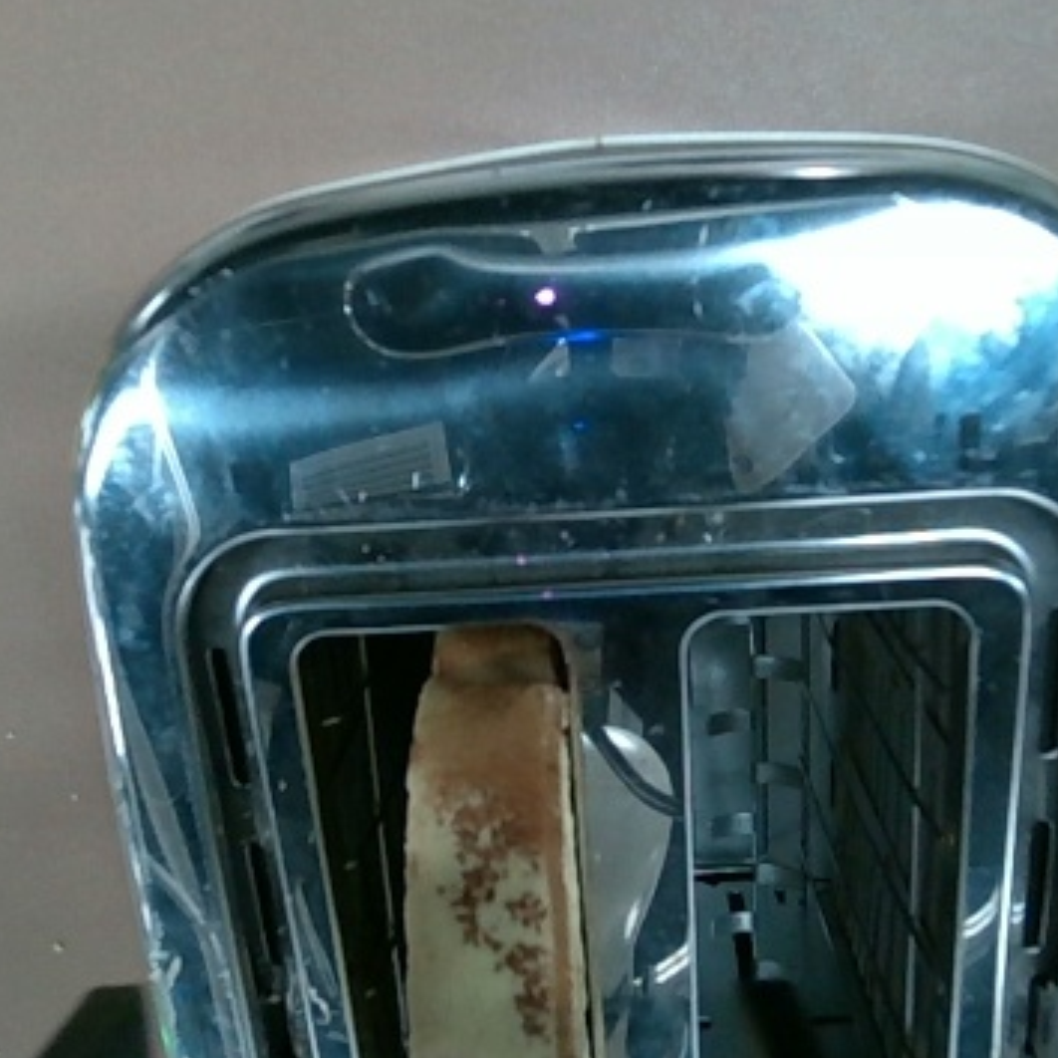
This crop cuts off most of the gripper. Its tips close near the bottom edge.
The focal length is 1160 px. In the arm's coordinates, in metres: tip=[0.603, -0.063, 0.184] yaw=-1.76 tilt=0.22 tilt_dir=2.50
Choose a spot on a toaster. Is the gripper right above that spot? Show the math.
Toaster: at (826, 428)
Going straight down, the gripper lands at: (442, 1017)
Gap right in the image ≈ 0.048 m
Gap up in the image ≈ 0.084 m
Image right, in the arm's axes = (cos(yaw), sin(yaw)) = (cos(-1.76), sin(-1.76)) = (-0.188, -0.982)
Image up, in the arm's axes = (-sin(yaw), cos(yaw)) = (0.982, -0.188)
Move = gap right × image right + gap up × image up = 0.048 × (-0.188, -0.982) + 0.084 × (0.982, -0.188) = (0.073, -0.063) m
Target = tip + move = (0.603, -0.063) + (0.073, -0.063) = (0.676, -0.126) m
Distance to move = √(0.073² + (-0.063)²) = 0.096 m
Lined up (within 0.02 m)? 0.096 ≥ 0.02, so no
